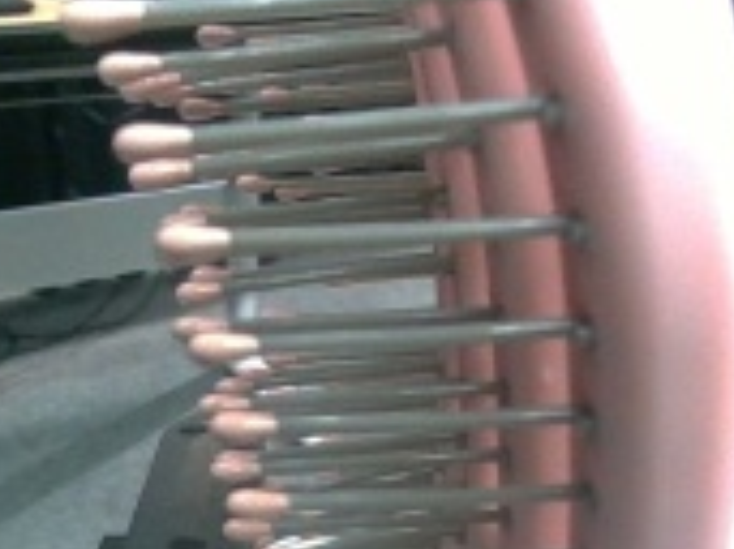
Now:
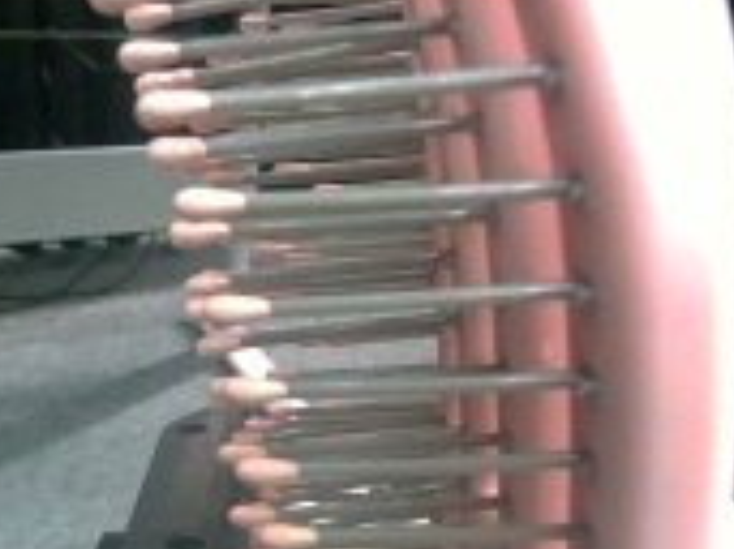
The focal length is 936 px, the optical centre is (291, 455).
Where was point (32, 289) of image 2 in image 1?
[52, 327]
